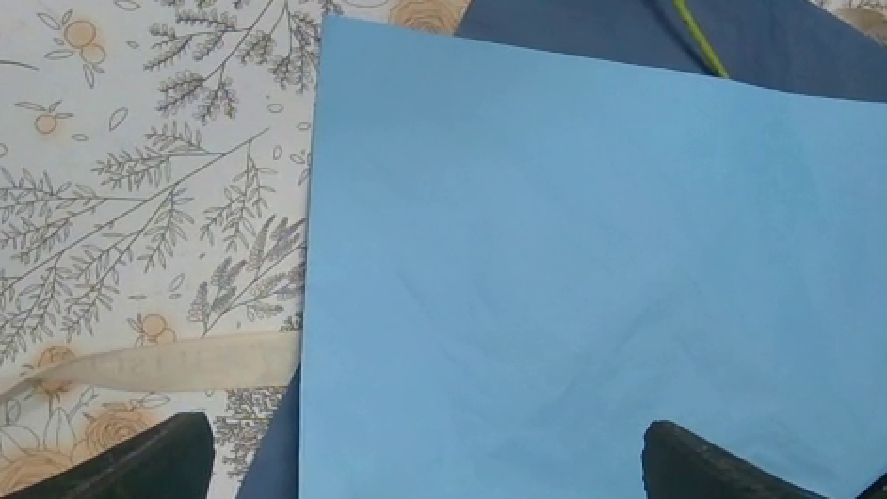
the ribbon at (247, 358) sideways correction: Left: 8.4 centimetres.
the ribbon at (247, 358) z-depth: 33.9 centimetres.
